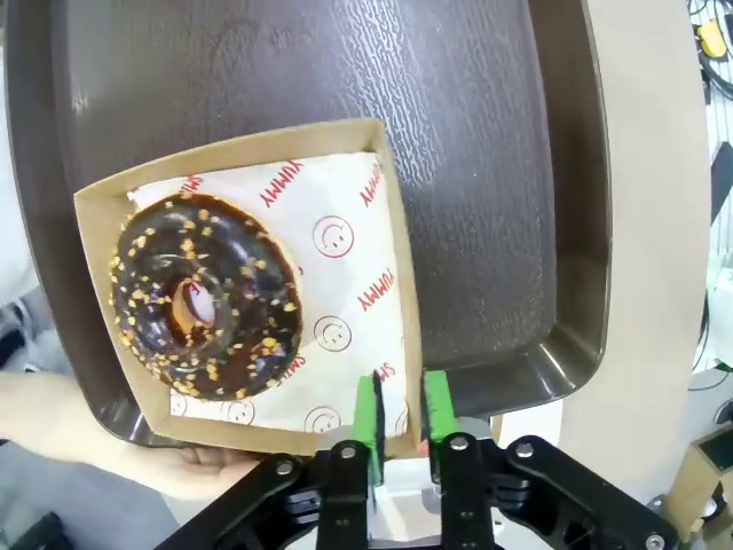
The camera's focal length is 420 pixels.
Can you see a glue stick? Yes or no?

no

Where in the image do you see the chocolate donut, and how far from the camera (in inches)?

x=206, y=299, 6.2 inches

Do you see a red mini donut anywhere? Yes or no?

no

